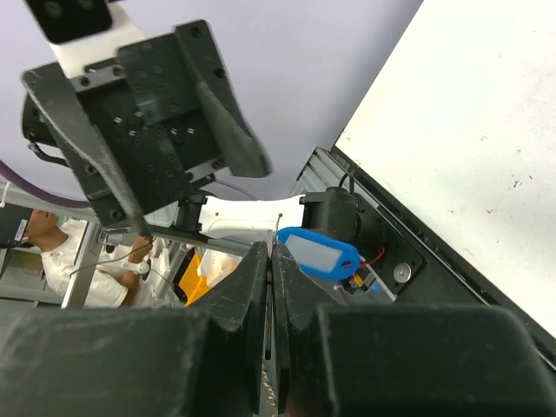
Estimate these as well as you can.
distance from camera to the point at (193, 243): 67.4 centimetres.
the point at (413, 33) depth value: 62.4 centimetres.
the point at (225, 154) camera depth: 22.1 centimetres.
